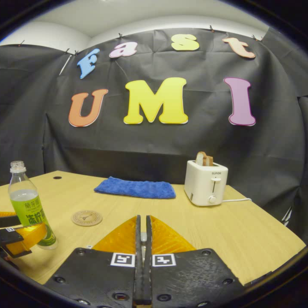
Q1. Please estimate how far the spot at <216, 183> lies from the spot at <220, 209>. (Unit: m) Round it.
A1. 0.12

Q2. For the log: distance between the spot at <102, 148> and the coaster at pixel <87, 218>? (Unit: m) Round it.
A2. 0.53

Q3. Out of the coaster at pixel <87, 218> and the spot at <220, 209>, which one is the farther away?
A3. spot at <220, 209>

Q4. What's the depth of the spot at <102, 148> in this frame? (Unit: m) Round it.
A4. 0.78

